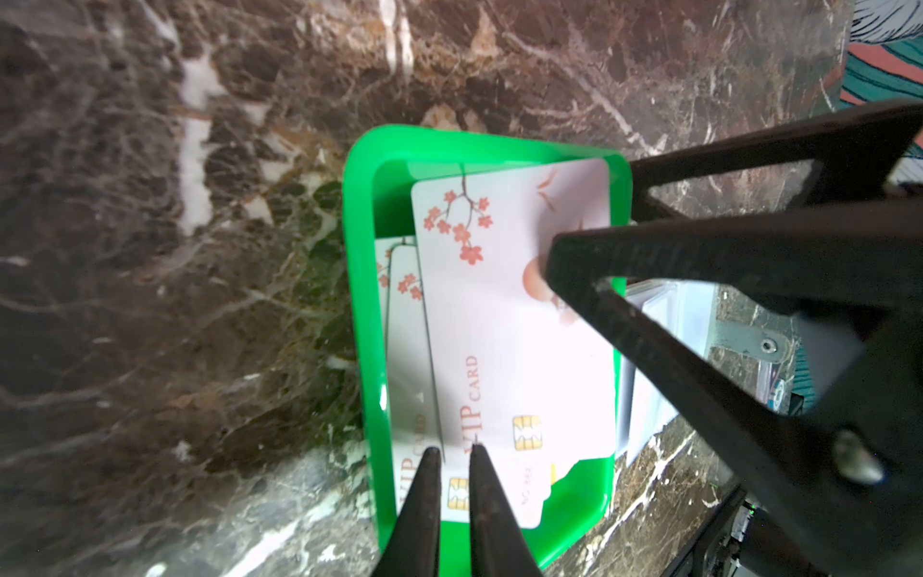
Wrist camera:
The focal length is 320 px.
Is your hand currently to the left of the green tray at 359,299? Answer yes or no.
no

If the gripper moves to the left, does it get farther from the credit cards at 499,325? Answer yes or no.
yes

